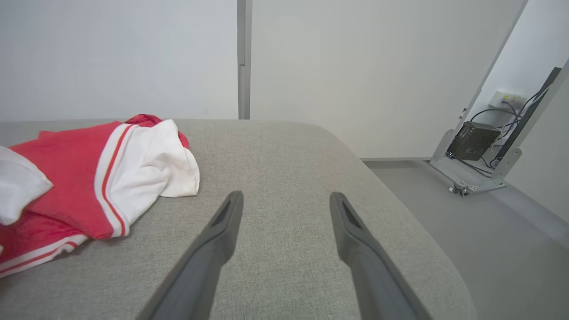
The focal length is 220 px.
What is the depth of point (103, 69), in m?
0.55
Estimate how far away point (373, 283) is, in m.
0.06
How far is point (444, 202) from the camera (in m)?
1.05
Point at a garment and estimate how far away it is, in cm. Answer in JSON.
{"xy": [115, 163], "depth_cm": 24.2}
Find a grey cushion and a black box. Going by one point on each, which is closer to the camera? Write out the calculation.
Grey cushion: pixel (283, 161), depth ~ 37.3 cm
Black box: pixel (477, 136), depth ~ 115.4 cm
Depths: 37.3 < 115.4
Closer to the camera: grey cushion
